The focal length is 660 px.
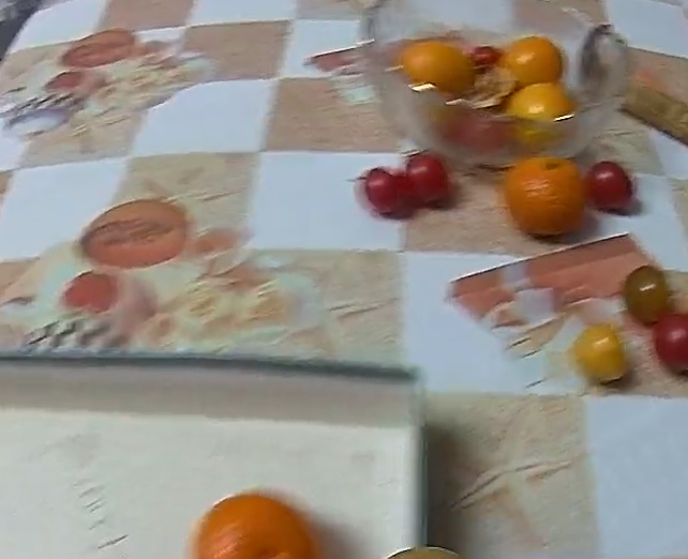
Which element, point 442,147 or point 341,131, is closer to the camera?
point 442,147

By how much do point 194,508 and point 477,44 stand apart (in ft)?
0.934

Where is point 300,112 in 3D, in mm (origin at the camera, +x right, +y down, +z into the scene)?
(-23, -86, 331)

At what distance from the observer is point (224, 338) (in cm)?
24.8

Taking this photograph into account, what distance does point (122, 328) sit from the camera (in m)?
0.253

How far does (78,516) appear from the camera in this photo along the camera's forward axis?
0.203 meters

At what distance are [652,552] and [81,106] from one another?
1.163 feet

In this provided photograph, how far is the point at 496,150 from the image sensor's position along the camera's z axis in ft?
0.912

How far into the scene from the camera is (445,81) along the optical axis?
0.305 metres

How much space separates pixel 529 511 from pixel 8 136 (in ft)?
1.084

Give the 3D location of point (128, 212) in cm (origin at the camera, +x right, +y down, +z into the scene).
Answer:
(-9.8, -3.4, 29.2)

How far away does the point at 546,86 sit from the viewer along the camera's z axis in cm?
28.8

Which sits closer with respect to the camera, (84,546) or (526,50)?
(84,546)

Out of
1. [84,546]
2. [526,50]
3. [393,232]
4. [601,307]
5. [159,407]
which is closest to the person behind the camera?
[84,546]

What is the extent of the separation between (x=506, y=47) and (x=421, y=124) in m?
0.110

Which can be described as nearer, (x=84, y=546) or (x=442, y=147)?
(x=84, y=546)

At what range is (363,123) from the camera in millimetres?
325

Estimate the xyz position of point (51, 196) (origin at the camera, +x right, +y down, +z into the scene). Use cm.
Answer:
(-14.3, -4.6, 30.3)

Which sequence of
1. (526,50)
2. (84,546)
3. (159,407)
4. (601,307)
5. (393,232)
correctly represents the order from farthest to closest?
(526,50) → (393,232) → (601,307) → (159,407) → (84,546)

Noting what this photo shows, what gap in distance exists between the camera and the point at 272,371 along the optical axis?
0.204m

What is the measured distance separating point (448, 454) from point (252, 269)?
10.9 cm

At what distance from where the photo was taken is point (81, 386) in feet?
0.709

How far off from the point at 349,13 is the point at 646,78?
18.3 centimetres
